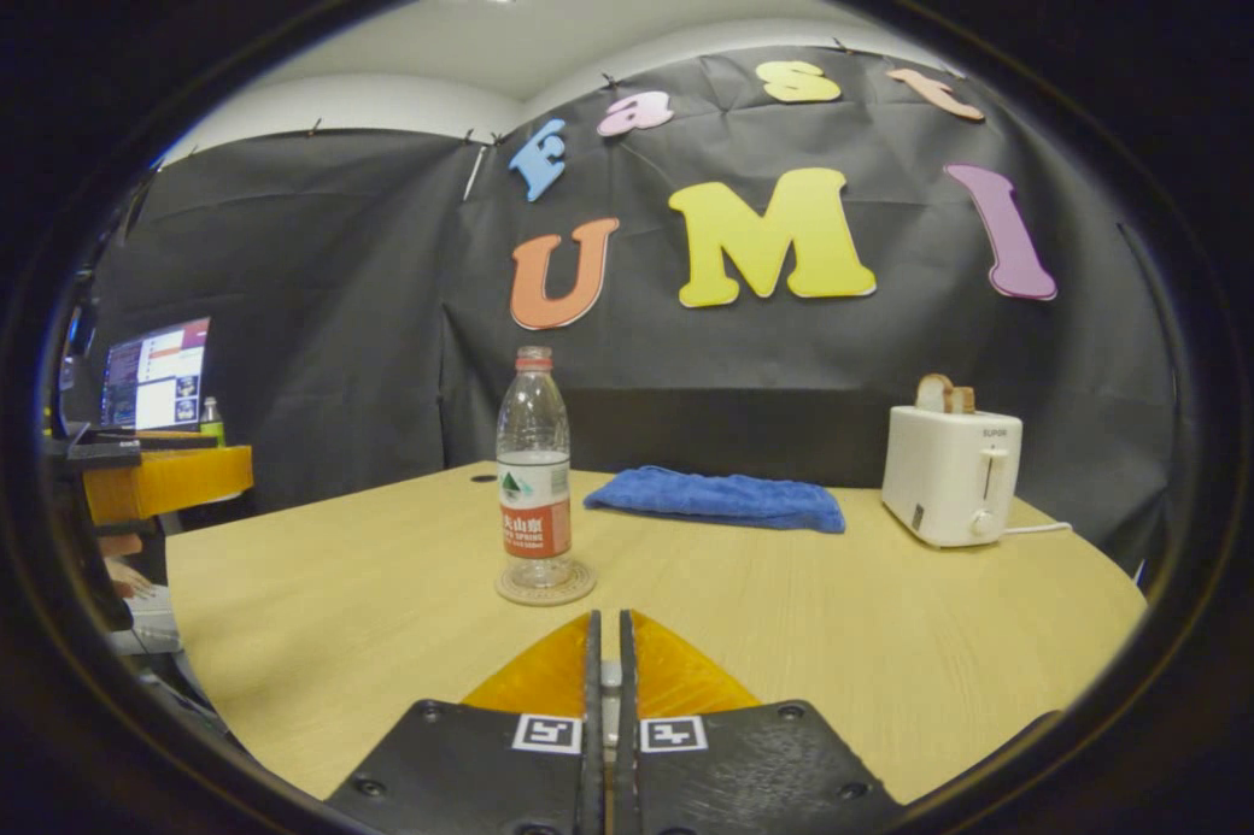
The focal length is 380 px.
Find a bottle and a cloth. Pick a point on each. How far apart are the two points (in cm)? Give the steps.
Bottle: pixel (534, 419), depth ≈ 28.2 cm
Cloth: pixel (743, 501), depth ≈ 49.0 cm
Offset across the image ≈ 25.6 cm
Depth offset = 49.0 − 28.2 = 20.8 cm
Straight-line distance = √(offset across the image² + depth offset²) = √(25.6² + 20.8²) = 33.0 cm
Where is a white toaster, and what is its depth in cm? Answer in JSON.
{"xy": [936, 480], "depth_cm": 30.4}
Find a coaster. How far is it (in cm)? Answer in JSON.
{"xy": [572, 588], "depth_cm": 30.8}
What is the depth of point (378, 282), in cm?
88.8
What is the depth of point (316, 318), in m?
0.762
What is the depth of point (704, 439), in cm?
67.3
